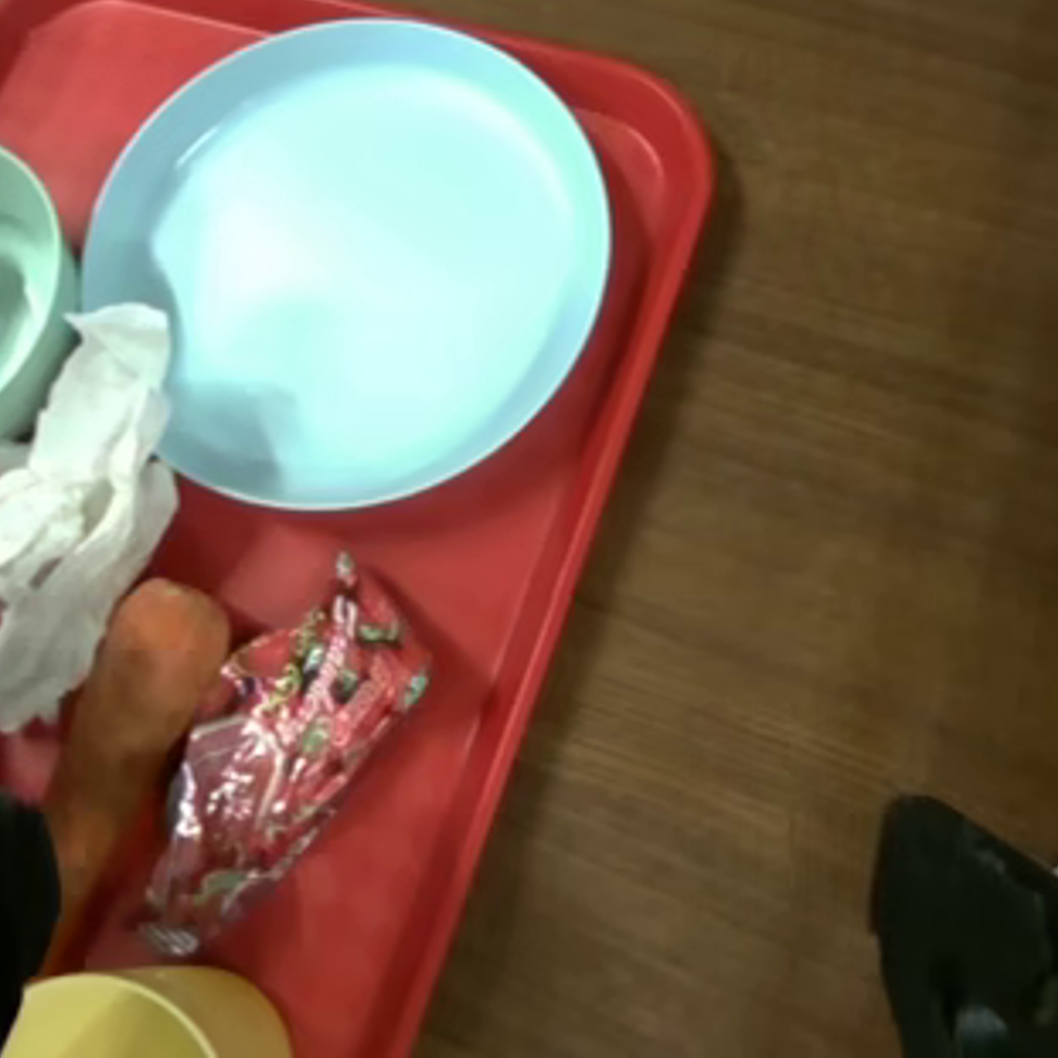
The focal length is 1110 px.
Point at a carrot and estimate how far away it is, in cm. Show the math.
Pixel: (168, 637)
Edges: (63, 752), (148, 795)
Span in the image = √((148 − 63)² + (795 − 752)²) = 95 px
Real span ≈ 2.9 cm
Depth = focal length × real span ÷ span in the image = 1110 × 2.9 ÷ 95 = 33.9 cm
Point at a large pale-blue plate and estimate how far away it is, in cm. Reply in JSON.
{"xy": [355, 205], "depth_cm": 40.2}
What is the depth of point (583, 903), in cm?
32.7
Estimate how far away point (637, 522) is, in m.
0.359
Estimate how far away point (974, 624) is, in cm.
33.5
